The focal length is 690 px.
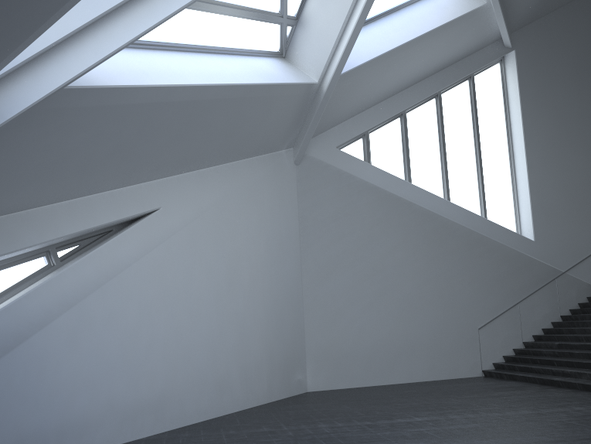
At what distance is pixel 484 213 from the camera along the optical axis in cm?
2019

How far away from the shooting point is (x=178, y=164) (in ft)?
39.8

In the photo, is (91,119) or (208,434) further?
(208,434)

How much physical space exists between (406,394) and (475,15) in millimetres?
10186

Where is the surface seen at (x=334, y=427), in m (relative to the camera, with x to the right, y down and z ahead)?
(0.59, 3.14, 10.49)

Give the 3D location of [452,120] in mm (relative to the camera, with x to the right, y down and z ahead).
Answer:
(4626, -2998, 20377)

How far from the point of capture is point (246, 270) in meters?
14.1

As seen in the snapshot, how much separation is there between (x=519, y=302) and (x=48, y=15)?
57.1 feet

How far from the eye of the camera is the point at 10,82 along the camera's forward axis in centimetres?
699

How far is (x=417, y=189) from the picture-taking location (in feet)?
61.4

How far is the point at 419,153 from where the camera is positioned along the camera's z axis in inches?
775

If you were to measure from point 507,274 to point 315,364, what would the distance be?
259 inches

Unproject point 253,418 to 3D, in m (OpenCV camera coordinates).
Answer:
(-0.74, 3.43, 11.92)

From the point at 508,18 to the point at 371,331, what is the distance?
1002 centimetres

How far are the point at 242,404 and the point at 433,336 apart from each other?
674 centimetres

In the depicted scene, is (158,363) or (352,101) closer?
(158,363)

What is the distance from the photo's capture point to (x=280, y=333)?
50.2 ft

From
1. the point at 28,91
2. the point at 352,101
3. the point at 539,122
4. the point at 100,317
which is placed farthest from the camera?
the point at 539,122

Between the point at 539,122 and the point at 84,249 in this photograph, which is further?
the point at 539,122

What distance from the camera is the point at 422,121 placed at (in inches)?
784

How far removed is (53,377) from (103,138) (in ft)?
10.7

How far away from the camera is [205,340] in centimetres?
1227

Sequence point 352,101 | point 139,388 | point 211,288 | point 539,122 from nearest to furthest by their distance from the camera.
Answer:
point 139,388
point 211,288
point 352,101
point 539,122
